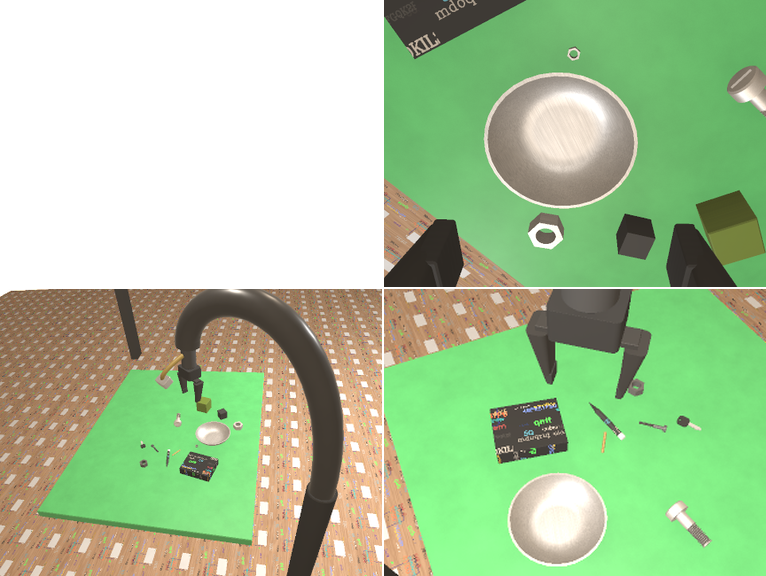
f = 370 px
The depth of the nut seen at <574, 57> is 30.7 centimetres.
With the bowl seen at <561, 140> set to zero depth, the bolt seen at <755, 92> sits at -5.5 centimetres.
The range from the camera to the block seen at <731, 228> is 33.2 centimetres.
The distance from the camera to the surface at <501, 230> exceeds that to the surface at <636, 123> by 6.2 centimetres.
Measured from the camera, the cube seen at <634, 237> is 36.1 centimetres away.
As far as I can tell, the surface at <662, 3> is 28.8 centimetres from the camera.
